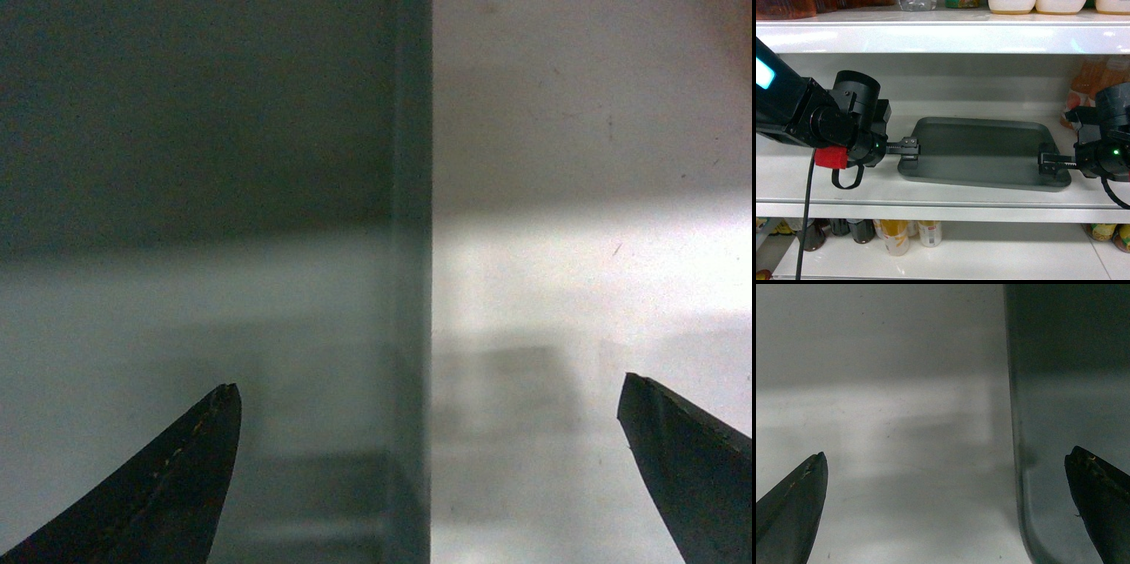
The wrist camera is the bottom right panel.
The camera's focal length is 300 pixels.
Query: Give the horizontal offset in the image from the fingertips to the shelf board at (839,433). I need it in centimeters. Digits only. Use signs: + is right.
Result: -4.0
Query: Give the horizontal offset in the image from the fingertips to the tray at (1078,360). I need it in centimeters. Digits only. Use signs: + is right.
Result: 5.5
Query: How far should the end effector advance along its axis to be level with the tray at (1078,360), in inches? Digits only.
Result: 1.4
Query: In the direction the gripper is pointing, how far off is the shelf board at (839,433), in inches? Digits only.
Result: 0.8
